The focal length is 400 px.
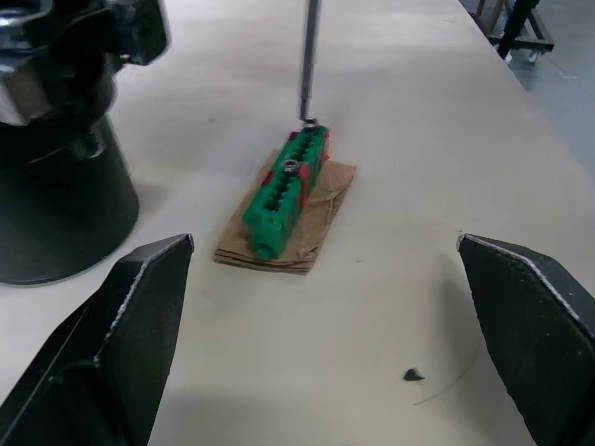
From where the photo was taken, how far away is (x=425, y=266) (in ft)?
0.358

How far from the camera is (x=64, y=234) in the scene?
0.315 feet

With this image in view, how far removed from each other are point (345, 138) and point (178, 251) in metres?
0.085

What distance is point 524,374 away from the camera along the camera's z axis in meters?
0.073

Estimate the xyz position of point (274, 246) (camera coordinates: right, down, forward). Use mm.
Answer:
(-6, 6, 103)

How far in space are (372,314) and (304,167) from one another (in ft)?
0.145

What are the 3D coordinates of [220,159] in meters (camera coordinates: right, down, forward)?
(-0.028, -0.023, 0.141)

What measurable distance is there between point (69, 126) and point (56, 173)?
12 mm

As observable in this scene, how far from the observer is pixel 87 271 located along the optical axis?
0.350ft

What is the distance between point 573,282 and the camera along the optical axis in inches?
2.73

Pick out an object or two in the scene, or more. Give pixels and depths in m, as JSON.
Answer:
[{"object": "small green block", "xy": [288, 189], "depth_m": 0.108}]

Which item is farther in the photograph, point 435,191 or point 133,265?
point 435,191

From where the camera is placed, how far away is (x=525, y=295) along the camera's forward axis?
0.239 ft

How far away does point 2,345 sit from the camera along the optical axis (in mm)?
91

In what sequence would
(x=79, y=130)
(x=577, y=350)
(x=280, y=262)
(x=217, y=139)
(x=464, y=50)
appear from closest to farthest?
(x=577, y=350) < (x=79, y=130) < (x=280, y=262) < (x=217, y=139) < (x=464, y=50)

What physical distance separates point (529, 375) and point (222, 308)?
0.068m

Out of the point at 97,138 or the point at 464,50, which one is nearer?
the point at 97,138

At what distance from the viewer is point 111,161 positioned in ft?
0.335
